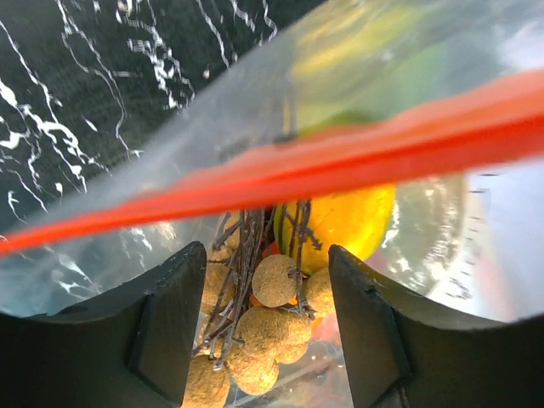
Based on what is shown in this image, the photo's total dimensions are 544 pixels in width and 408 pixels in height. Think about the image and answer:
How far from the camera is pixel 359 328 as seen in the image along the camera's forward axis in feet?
0.332

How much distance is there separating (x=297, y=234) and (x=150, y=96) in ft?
0.592

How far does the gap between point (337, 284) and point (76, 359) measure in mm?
96

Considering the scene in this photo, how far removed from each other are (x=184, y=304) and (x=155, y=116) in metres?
0.201

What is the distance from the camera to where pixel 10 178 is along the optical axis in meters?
0.267

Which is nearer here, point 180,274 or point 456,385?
point 456,385

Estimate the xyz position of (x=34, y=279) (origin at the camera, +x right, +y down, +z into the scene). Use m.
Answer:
(-0.212, 0.064, 0.291)

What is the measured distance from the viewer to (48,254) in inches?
11.34

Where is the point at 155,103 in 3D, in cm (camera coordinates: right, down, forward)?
(-9.6, -8.5, 27.0)

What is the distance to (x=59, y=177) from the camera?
0.895 feet

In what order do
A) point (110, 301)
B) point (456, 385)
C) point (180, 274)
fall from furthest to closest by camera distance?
point (180, 274), point (110, 301), point (456, 385)

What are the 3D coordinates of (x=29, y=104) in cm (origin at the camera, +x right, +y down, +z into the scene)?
(-19.0, -8.0, 25.5)

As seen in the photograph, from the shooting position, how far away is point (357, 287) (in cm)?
10.4

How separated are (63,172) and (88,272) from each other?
3.63 inches

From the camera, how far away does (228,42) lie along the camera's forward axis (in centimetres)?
26.7

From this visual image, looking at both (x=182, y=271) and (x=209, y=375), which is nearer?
(x=182, y=271)

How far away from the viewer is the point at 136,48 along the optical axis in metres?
0.257

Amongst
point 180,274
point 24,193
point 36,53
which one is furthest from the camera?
point 24,193

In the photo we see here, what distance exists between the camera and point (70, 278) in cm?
29.7

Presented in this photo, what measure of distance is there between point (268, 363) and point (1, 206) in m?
0.260

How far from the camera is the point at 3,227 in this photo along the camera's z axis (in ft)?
0.905

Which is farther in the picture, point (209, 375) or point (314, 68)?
point (314, 68)

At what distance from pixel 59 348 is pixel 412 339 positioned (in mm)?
64
